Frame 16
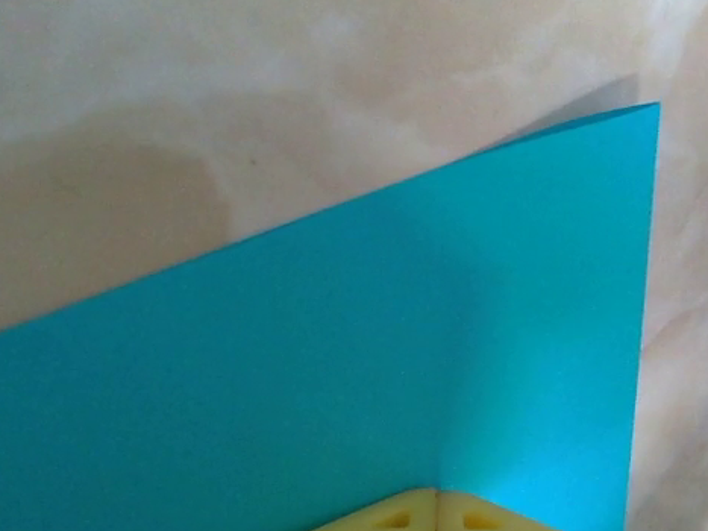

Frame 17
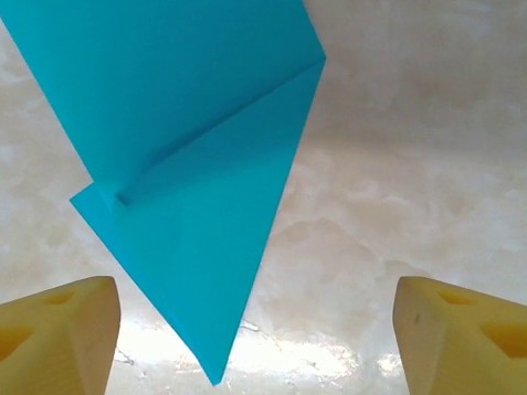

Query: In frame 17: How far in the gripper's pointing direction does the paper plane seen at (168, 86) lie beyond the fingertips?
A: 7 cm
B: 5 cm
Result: A
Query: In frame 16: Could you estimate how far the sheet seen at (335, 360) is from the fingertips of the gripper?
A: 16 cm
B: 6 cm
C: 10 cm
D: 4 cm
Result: D
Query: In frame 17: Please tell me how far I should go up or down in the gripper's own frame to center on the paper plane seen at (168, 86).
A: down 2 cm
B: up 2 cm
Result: B
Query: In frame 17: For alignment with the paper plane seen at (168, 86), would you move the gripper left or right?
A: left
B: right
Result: A
